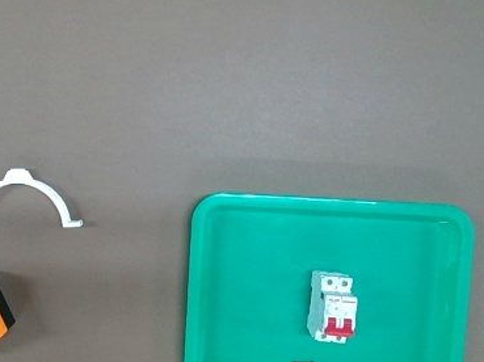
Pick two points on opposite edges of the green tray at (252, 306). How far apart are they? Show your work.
True size ≈ 33.2 cm
Edges: (187, 299), (466, 315)
Size in pixels = √((466 - 187)² + (315 - 299)²) = 279 px
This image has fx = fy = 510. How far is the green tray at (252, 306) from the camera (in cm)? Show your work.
Depth = focal length · true size / size in pixels = 510 · 33.2 / 279 = 60.7 cm
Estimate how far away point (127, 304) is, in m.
0.632
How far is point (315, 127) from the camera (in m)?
0.613
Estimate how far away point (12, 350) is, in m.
0.639
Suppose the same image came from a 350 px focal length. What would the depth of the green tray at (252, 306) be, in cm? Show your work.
Depth = focal length · true size / size in pixels = 350 · 33.2 / 279 = 41.6 cm
